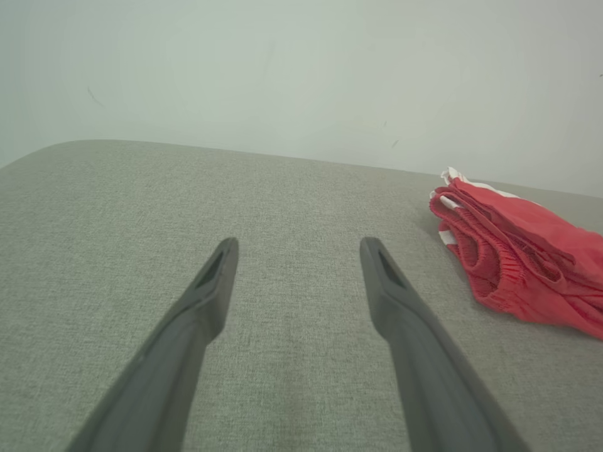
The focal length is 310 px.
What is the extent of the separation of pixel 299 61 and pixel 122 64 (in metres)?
0.32

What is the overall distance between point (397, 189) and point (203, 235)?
0.26 meters

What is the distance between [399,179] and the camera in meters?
0.45

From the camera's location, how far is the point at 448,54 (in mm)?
570

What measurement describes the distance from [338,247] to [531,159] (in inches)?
26.19

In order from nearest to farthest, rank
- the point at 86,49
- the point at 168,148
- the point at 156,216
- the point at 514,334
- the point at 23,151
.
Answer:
1. the point at 514,334
2. the point at 156,216
3. the point at 168,148
4. the point at 86,49
5. the point at 23,151

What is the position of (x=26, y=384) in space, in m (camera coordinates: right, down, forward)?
(-0.153, 0.088, 0.154)

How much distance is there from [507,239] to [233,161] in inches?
12.85

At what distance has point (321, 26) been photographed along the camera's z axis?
53.3cm

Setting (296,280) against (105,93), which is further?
(105,93)

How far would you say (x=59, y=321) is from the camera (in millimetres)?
184

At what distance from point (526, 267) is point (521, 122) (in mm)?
575

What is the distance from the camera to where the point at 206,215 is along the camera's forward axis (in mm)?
288

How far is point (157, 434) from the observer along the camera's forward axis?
2.14 inches

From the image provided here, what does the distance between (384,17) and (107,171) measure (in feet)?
1.67

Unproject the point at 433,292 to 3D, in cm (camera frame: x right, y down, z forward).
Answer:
(10.7, 5.4, 24.5)

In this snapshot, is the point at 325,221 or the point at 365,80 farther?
the point at 365,80

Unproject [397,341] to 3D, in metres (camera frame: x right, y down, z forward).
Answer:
(0.024, 0.029, 0.075)

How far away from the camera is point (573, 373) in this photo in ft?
0.68

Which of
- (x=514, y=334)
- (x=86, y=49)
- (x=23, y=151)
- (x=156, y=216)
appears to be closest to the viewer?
(x=514, y=334)

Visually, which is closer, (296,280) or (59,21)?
(296,280)

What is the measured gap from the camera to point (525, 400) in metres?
0.19

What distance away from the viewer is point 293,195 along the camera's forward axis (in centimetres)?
34.1
